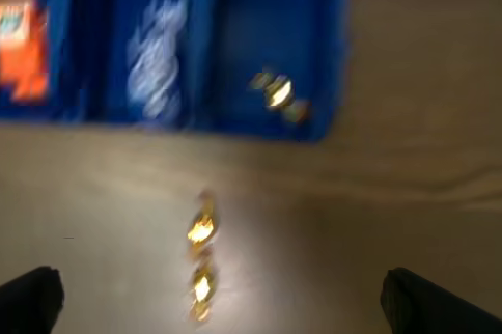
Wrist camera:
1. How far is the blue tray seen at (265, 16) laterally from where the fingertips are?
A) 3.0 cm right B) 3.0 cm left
A
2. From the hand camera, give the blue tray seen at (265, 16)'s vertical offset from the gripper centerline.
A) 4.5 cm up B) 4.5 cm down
A
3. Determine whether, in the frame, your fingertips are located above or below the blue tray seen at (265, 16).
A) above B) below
B
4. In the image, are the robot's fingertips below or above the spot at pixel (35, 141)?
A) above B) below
B
